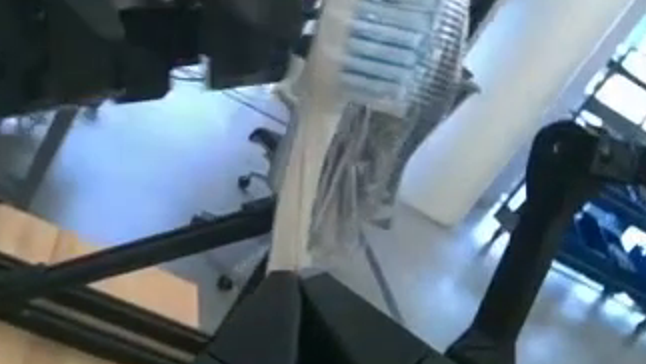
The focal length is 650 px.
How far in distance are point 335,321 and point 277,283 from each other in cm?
1.6

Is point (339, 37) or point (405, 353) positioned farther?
point (339, 37)

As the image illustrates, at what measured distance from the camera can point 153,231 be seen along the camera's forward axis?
249.3 cm

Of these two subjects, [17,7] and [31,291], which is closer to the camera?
[17,7]

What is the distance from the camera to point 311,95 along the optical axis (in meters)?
0.102

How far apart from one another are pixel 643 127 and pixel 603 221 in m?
0.744

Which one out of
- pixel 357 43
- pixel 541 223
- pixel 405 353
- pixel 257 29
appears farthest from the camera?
pixel 541 223

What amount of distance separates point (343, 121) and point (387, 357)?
0.046 meters

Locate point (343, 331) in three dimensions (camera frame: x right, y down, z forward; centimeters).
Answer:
(0.2, 1.9, 8.2)

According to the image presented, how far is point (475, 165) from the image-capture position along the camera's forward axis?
4552 mm

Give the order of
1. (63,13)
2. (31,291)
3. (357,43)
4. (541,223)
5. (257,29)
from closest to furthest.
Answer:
(357,43)
(63,13)
(257,29)
(31,291)
(541,223)

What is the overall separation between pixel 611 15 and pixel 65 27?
14.832 ft

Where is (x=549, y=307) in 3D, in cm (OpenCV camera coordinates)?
(140.7, 79.0, 428.7)

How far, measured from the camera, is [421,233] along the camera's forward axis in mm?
4474

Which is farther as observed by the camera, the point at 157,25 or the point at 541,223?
the point at 541,223

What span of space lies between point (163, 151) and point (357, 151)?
3217mm

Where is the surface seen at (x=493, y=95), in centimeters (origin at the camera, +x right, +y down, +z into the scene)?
(109.7, -57.2, 441.9)

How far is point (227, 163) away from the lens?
3.570 m

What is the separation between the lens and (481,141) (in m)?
4.507

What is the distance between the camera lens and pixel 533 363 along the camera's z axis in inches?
133.54

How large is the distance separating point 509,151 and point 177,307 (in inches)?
158.46

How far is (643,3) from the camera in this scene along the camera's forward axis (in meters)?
4.265

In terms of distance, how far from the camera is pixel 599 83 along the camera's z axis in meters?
4.761
